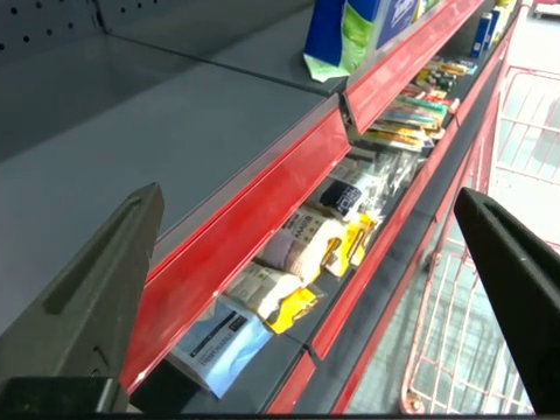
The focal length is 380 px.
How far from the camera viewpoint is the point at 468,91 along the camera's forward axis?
120.3cm

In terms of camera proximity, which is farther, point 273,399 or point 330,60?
point 273,399

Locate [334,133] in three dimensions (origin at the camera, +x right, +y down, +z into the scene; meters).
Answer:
(0.045, -0.063, 0.316)

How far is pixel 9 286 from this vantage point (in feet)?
0.622

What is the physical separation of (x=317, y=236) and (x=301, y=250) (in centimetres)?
3.9

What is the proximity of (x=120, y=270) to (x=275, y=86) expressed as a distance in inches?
10.69

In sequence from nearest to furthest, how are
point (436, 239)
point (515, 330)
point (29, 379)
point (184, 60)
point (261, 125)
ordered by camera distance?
point (29, 379), point (515, 330), point (261, 125), point (184, 60), point (436, 239)

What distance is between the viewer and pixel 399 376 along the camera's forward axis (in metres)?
1.064

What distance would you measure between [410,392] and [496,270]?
1.072m

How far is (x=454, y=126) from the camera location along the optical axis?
3.596ft

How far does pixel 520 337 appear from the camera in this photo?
9.2 centimetres

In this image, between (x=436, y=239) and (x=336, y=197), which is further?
(x=436, y=239)

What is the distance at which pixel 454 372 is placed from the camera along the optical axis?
1047 mm

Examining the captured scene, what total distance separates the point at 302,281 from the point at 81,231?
49.3 centimetres

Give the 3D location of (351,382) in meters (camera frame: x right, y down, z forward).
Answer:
(0.183, 0.437, 0.963)

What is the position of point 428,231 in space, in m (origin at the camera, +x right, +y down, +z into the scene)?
(0.520, 0.076, 1.330)

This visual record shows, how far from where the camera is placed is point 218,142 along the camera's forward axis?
0.273 m

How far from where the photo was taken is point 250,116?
0.300m

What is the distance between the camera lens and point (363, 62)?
342 millimetres

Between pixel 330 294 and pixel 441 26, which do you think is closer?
pixel 441 26

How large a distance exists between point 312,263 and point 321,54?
40.9 centimetres

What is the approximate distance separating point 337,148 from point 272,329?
38.9 centimetres

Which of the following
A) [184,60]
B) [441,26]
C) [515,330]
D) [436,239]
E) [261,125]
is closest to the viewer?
[515,330]
